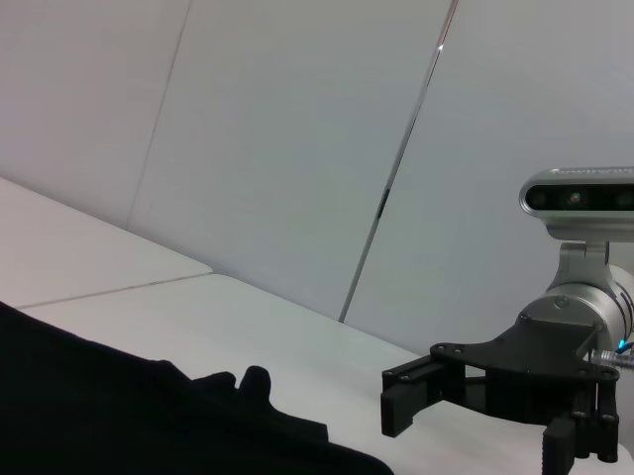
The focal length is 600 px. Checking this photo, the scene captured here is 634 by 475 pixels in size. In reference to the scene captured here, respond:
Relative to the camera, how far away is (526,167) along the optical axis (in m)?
0.782

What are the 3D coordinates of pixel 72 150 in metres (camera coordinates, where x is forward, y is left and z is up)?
(1.016, 0.397, 0.152)

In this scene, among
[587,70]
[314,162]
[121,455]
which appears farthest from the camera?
[314,162]

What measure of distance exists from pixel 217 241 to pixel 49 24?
0.472m

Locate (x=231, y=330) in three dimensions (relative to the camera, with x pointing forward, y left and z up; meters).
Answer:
(0.677, 0.089, -0.099)

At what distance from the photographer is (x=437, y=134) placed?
0.817 metres

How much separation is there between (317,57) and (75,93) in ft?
1.384

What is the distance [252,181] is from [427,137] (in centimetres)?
26.8

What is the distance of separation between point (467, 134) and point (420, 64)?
11.5 cm

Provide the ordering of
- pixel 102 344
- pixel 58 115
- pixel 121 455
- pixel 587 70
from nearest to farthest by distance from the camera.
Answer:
pixel 121 455 → pixel 102 344 → pixel 587 70 → pixel 58 115

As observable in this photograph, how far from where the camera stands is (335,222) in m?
0.869

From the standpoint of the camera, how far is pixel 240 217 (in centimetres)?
91.9

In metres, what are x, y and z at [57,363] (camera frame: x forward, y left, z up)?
(0.460, 0.191, -0.092)

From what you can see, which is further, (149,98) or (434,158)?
(149,98)

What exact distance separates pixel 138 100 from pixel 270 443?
0.704m

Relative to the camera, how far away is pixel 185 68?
3.094 ft

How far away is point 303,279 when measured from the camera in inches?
34.92

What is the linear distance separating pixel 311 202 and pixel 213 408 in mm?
485

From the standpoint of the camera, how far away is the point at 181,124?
0.950m

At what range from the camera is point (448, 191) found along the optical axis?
0.815 m

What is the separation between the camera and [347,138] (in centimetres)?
85.8

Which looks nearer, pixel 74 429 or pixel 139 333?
pixel 74 429

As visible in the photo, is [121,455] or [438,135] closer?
[121,455]
